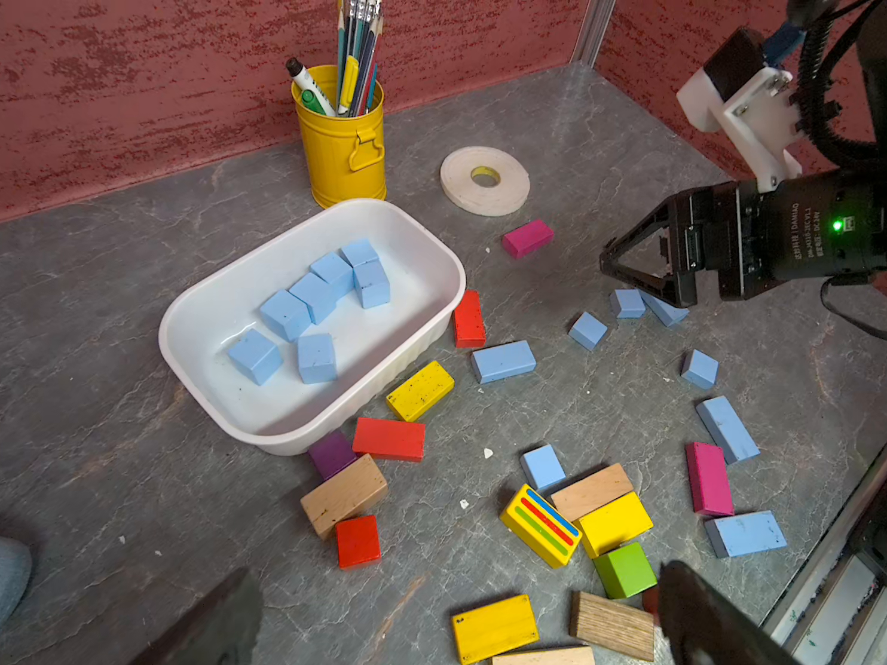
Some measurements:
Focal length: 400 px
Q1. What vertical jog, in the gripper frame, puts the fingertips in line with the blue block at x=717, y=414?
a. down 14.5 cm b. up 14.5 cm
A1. a

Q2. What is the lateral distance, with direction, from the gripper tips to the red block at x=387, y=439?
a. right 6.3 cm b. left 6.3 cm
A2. b

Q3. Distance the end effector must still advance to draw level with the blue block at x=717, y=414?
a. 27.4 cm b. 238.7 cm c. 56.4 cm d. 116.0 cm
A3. a

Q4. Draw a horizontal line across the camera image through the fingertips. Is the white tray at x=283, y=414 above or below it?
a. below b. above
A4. b

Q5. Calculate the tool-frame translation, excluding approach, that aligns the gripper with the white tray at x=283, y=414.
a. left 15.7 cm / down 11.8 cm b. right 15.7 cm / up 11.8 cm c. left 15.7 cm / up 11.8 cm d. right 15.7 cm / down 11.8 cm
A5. a

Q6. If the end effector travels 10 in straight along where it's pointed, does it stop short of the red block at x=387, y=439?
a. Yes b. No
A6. b

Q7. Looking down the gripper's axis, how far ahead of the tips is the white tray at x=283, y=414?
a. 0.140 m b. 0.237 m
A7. b

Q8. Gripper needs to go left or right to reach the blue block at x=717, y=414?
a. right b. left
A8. a

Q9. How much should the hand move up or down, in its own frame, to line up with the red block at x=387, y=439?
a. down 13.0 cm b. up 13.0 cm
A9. a

